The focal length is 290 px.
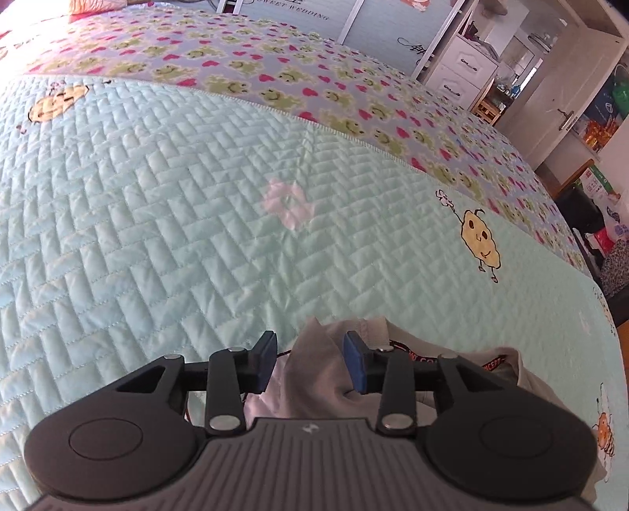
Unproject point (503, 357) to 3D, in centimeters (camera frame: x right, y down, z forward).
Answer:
(18.4, 8.7, 22.4)

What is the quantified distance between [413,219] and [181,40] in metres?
0.59

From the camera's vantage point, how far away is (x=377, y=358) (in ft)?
0.34

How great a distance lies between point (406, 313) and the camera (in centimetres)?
22.3

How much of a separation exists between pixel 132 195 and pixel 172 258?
69 mm

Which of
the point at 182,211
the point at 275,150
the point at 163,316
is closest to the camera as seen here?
the point at 163,316

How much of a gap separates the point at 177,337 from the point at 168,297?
0.086 feet

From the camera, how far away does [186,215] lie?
20.1 cm

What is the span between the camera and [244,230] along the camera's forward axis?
213 mm

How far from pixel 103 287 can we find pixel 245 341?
9.7 centimetres

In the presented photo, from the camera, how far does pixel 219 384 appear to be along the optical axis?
0.08 m

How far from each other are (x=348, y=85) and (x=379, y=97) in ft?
0.25

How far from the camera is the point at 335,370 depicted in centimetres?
16.7

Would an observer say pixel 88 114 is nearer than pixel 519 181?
Yes

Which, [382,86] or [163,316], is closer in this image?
[163,316]

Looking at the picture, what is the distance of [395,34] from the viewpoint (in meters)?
1.34

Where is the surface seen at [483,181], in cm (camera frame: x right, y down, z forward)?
(35.2, -17.1, 49.8)

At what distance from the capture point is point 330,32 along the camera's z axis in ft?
4.46

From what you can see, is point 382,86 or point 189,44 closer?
point 189,44

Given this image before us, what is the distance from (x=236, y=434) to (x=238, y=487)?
18mm

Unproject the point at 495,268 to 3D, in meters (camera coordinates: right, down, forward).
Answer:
(0.235, 0.004, 0.317)

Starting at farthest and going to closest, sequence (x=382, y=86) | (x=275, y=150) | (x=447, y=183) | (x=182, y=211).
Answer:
(x=382, y=86) → (x=447, y=183) → (x=275, y=150) → (x=182, y=211)

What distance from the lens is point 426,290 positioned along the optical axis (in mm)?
247
